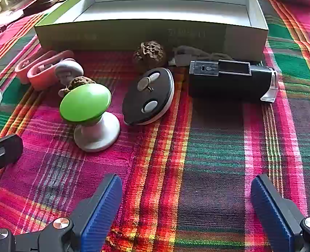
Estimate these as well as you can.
the green-topped knob at <85, 102> z distance from camera	127 mm
Distance (the walnut at <80, 82>, the black cylinder at <231, 80>)	104 mm
Euclidean the green-topped knob at <85, 102>–the round black remote at <150, 95>	42 mm
camera-to-round black remote at <150, 95> distance	144 mm
depth separation the walnut at <80, 82> to the surface at <29, 116>	25 mm
depth reading for the black cylinder at <231, 80>	148 mm
the surface at <93, 142> → the surface at <58, 149> length	28 mm
sensor-to-surface at <67, 92> distance	146 mm
